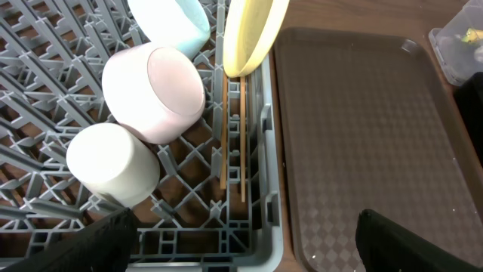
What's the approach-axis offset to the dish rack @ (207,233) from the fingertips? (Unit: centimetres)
About 14.4 cm, forward only.
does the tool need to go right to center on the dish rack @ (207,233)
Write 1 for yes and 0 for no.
0
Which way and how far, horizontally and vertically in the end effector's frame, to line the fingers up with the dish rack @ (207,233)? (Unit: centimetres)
It's 4.4 cm to the left and 16.4 cm down.
